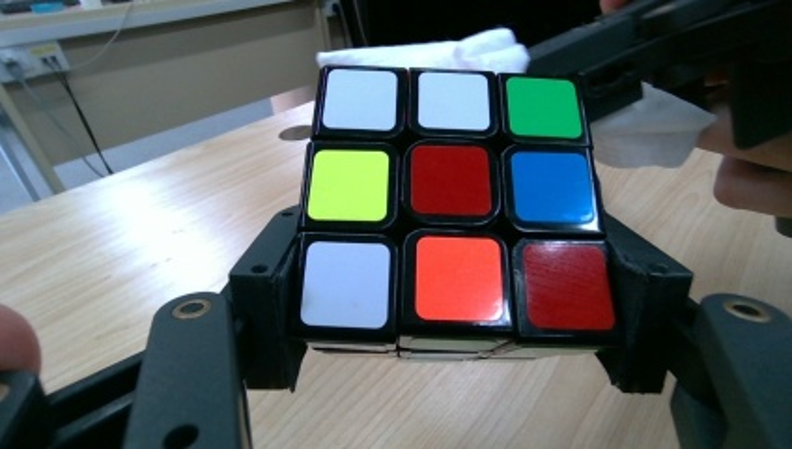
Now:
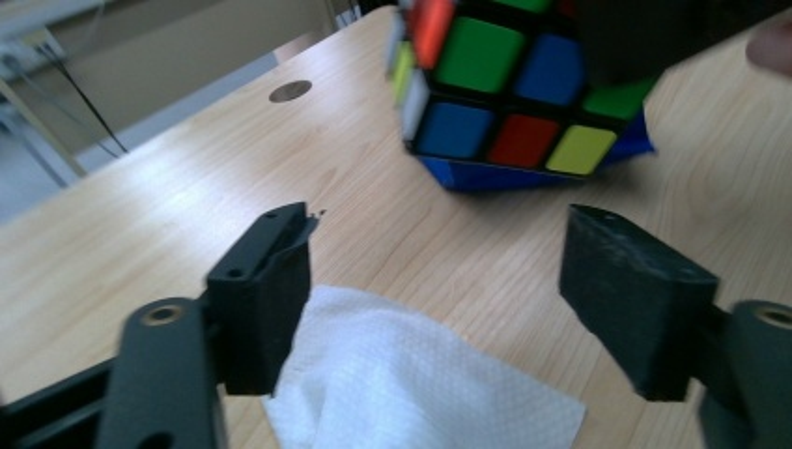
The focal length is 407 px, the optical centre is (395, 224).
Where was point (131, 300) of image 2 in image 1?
[136, 294]
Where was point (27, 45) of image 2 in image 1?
[33, 54]
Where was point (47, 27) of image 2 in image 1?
[58, 41]
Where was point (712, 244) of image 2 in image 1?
hidden
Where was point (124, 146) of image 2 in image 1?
[109, 166]
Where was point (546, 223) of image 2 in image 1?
hidden
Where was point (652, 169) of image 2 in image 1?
hidden
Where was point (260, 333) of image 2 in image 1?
on the gripper
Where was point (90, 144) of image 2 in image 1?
[74, 158]
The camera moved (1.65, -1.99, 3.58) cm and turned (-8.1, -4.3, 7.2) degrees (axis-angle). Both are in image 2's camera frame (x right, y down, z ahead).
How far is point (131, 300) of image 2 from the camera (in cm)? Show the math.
In image 1: (136, 294)
Lens distortion: small
Corrected for the turn = (136, 294) rotated by (8.1, 4.3, -7.2) degrees = (188, 262)
Parallax in x = 188 - 131 = 57 px
Pixels from centre = 188 - 395 = -207 px
Depth = (focal length · move right - pixels from centre · move ahead) / parallax = (407 · 1.65 - (-207) · 3.58) / 57 = (671.55 - (-741.06)) / 57 = 1412.61 / 57 = 24.8 cm
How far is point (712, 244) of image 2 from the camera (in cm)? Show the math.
In image 1: hidden, so can't triangulate
Depth ≈ 19.1 cm
